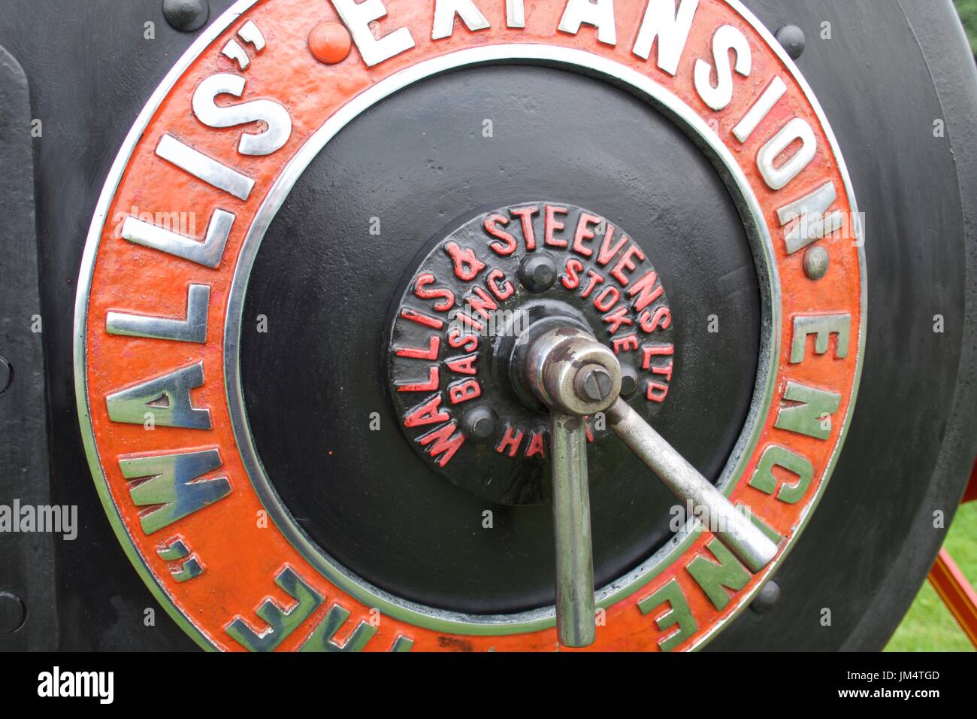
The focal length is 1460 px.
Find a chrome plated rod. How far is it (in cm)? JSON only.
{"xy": [572, 532], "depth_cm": 102.1}
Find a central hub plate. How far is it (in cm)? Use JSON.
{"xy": [499, 322], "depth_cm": 105.6}
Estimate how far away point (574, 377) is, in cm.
98.4
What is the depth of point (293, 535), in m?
1.048
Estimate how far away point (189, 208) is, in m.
0.997
